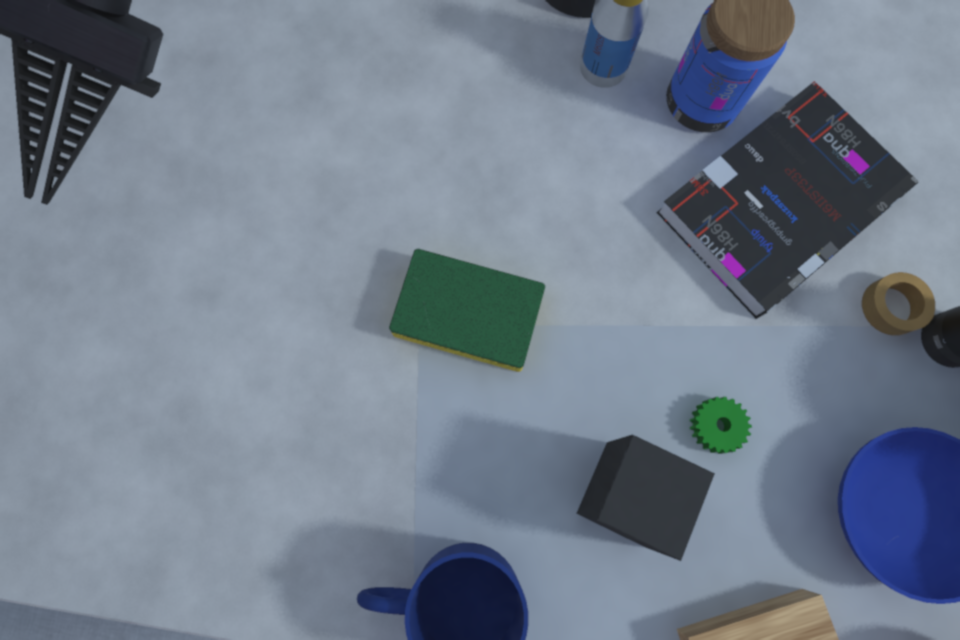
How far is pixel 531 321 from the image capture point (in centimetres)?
53.2

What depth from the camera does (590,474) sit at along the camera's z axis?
0.529 metres

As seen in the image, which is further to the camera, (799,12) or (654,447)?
(799,12)

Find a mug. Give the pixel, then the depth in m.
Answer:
(458,598), 0.503 m

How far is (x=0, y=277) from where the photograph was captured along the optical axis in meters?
0.563

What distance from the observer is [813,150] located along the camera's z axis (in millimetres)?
569

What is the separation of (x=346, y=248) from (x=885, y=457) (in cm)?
46.2

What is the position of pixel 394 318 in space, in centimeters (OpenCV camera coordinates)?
(-6.7, -0.1, 53.1)

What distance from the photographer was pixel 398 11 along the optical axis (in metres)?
0.626

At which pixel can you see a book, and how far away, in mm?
(786,199), 558 mm

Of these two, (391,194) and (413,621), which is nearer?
(413,621)

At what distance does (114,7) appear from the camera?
361mm

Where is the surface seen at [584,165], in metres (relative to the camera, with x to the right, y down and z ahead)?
(0.091, -0.135, 0.591)

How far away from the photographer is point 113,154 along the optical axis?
1.935ft

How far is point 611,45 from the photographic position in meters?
0.551

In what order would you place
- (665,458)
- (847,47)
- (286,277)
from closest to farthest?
1. (665,458)
2. (286,277)
3. (847,47)

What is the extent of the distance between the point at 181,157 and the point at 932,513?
2.226ft

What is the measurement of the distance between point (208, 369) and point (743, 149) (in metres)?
0.479

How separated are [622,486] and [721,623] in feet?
0.472
